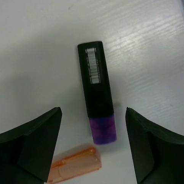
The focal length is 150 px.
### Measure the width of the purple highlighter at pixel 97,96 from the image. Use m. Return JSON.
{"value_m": 0.026}

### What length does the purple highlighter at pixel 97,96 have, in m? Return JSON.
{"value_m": 0.105}

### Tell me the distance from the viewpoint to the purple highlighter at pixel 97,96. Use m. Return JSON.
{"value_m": 0.146}

